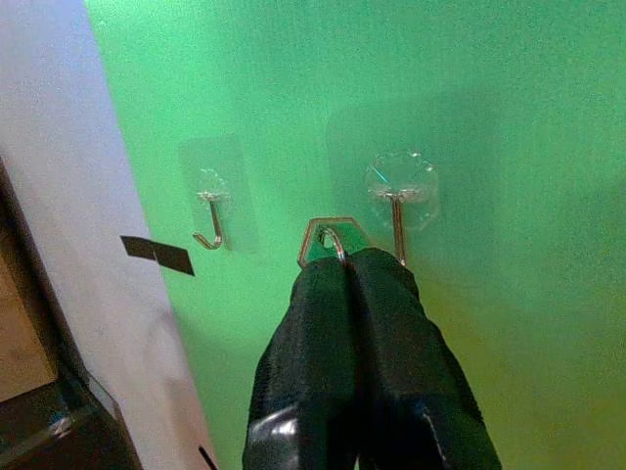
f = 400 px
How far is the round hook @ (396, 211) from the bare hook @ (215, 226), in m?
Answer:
0.106 meters
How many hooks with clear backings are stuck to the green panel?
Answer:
Two
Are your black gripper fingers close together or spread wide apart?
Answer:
Close together
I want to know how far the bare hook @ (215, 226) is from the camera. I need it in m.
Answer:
0.196 meters
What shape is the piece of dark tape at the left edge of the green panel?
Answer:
The tape is a roughly rectangular strip.
